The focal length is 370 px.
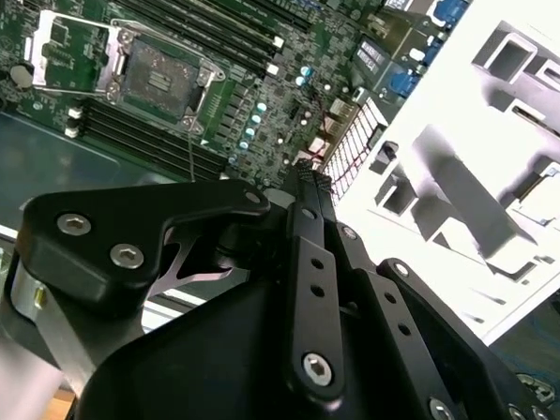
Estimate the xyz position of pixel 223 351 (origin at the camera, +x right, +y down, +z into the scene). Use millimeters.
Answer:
(-10, 25, 66)

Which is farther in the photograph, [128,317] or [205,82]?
[205,82]

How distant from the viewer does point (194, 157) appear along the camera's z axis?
36.8 cm

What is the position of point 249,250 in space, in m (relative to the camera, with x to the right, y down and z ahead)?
(-0.009, 0.012, 0.109)

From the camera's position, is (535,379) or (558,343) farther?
(535,379)

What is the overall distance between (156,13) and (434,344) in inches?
12.50

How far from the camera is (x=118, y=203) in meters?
0.085

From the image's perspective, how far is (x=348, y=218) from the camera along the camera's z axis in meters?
0.224

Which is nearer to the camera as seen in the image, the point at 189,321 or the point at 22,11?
the point at 189,321

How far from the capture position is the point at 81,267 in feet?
0.219

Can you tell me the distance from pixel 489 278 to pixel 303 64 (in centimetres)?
35.5

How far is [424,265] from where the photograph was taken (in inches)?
18.07

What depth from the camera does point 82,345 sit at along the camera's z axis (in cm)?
6.4

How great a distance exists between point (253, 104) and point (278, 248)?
10.23 inches

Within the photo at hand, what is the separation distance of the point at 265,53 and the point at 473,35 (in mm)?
183

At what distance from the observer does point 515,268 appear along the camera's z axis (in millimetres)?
273

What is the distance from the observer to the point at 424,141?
0.369 meters
